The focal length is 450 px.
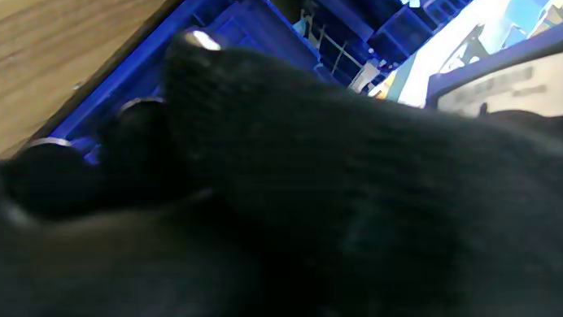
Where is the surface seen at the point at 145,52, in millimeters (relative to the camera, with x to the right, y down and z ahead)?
(-96, -75, 299)

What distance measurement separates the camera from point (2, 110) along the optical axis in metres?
0.259

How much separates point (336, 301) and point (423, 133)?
1.17 inches

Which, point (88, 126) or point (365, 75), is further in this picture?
point (365, 75)

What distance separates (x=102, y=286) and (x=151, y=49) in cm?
26.2

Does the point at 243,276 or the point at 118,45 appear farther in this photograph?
the point at 118,45

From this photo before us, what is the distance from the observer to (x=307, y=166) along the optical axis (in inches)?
2.95

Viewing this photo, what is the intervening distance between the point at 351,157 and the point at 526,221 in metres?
0.026

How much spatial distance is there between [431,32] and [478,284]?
0.377m

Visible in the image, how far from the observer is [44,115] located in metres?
0.307

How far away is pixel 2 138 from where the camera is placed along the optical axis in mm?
289

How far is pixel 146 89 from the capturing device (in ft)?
0.975

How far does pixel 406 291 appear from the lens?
69 mm

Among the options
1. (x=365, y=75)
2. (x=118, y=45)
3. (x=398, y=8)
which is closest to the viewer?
(x=118, y=45)

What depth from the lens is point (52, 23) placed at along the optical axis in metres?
0.226

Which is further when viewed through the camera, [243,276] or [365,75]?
[365,75]

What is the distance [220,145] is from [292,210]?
0.060 ft

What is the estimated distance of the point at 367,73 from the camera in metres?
0.473

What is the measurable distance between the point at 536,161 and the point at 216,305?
54 millimetres

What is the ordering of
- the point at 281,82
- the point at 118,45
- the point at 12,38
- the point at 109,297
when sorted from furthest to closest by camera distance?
the point at 118,45
the point at 12,38
the point at 281,82
the point at 109,297

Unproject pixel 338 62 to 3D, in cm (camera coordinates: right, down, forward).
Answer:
(6.2, -10.7, 50.2)

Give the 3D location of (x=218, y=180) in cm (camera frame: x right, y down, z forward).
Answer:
(-1.2, 0.4, 8.1)

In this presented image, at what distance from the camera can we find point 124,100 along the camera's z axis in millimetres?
302
